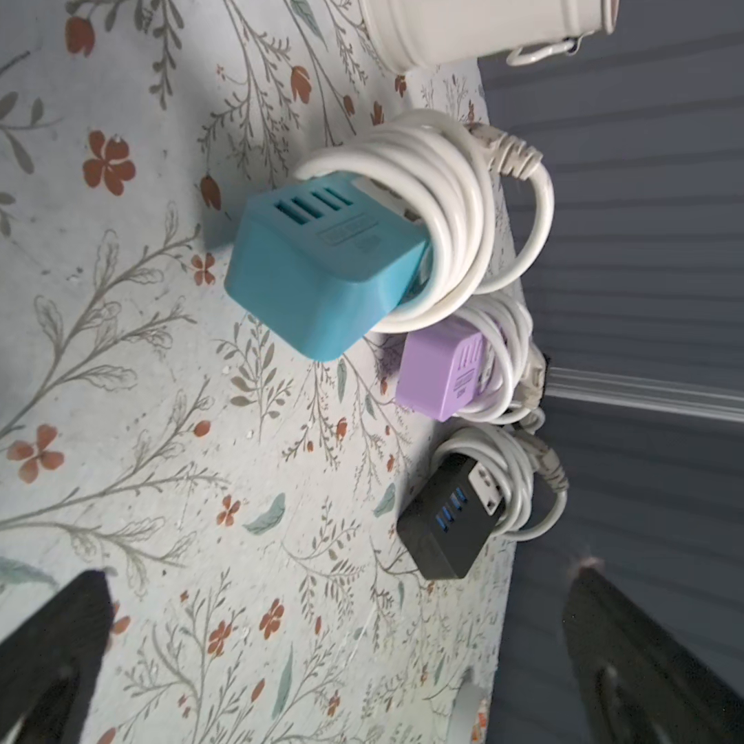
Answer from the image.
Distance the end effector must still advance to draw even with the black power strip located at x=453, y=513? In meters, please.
roughly 0.175 m

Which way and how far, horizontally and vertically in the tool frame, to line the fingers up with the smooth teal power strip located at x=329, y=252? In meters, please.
left 0.002 m and up 0.043 m

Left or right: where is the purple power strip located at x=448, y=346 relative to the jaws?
right

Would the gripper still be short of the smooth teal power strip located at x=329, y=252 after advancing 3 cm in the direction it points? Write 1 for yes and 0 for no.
1

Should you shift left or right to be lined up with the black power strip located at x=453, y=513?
right

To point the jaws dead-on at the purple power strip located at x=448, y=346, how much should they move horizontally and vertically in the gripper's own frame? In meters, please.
right 0.062 m and down 0.035 m

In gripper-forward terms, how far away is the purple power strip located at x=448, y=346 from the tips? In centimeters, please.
roughly 16.2 cm

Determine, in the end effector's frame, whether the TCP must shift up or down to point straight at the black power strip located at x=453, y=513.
down

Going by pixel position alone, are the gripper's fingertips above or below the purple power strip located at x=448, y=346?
below

